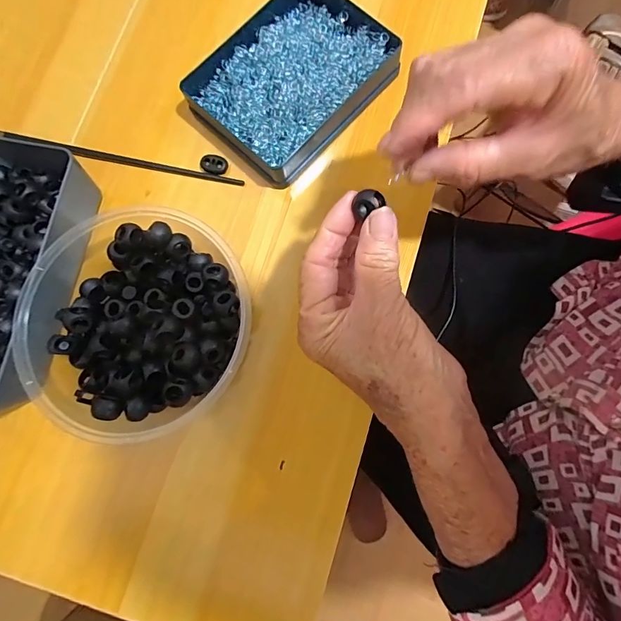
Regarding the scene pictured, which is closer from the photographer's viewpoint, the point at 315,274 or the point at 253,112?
the point at 315,274

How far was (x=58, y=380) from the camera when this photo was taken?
314 millimetres

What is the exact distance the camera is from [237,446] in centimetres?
29.7

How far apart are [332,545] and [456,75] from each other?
0.292 meters

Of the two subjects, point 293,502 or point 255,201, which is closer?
point 293,502

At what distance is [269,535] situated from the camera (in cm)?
28.8

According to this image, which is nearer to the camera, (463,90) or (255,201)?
(463,90)

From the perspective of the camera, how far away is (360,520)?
757 millimetres

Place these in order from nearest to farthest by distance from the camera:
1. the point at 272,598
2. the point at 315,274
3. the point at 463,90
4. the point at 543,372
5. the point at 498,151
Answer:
the point at 463,90 → the point at 498,151 → the point at 315,274 → the point at 272,598 → the point at 543,372

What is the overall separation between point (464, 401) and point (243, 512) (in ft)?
0.567

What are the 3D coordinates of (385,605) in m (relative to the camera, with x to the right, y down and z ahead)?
(0.137, 0.518, 0.746)

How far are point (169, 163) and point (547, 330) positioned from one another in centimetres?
35.4

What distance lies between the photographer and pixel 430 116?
6.67 inches

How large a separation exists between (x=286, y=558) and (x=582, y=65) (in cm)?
32.9

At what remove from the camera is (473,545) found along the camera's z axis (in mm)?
209

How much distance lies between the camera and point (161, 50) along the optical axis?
1.160ft

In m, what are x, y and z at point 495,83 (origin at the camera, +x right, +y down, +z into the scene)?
(0.079, -0.097, 0.159)

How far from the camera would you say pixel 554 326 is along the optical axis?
341mm

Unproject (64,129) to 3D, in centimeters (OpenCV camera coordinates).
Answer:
(-20.1, -15.0, 33.6)

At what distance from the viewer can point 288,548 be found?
0.943ft

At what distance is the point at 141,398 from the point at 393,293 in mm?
177

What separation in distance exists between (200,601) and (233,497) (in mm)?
64

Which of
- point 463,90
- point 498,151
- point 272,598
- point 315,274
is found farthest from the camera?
point 272,598
